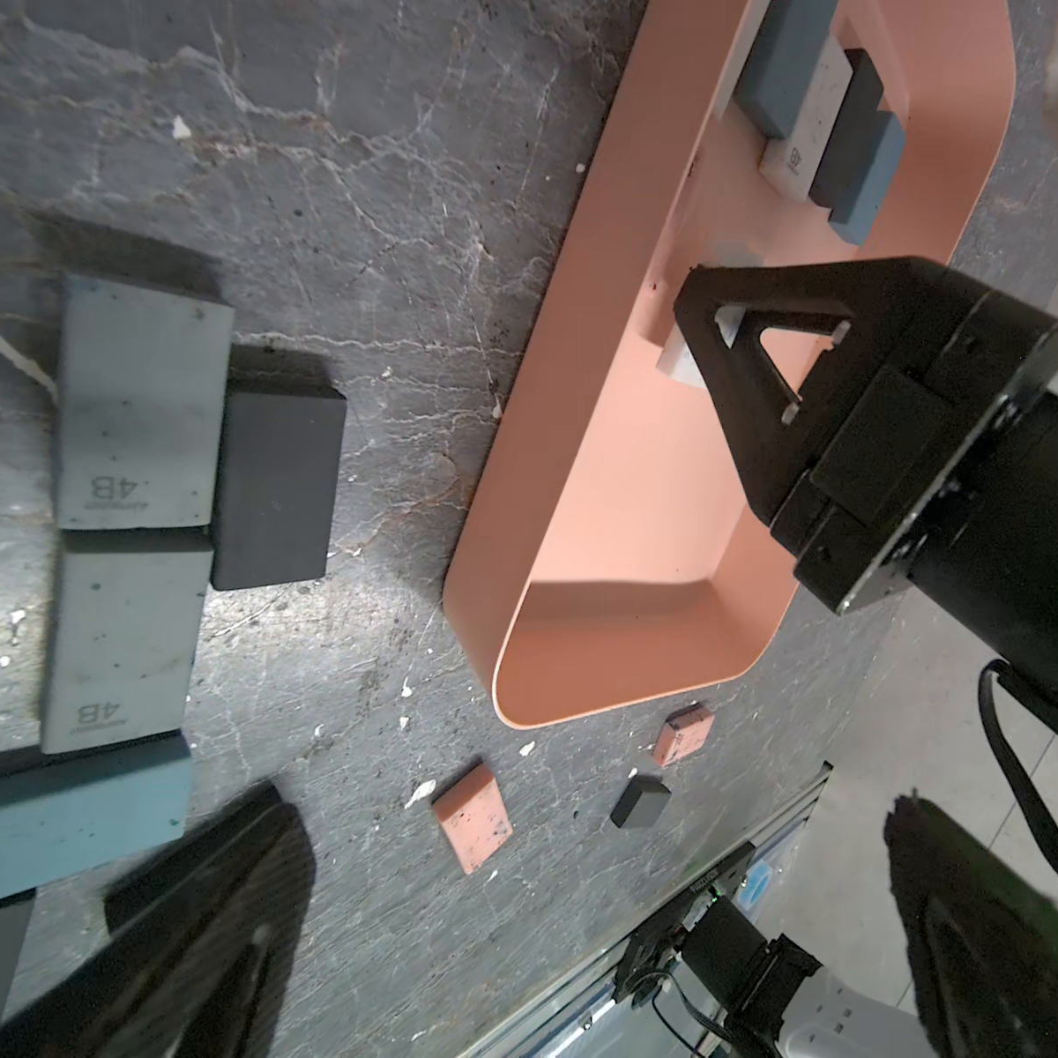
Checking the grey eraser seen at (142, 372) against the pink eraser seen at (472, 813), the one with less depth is the grey eraser.
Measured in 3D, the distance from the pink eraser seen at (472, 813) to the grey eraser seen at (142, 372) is 7.4 inches.
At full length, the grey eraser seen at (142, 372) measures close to 1.7 inches.
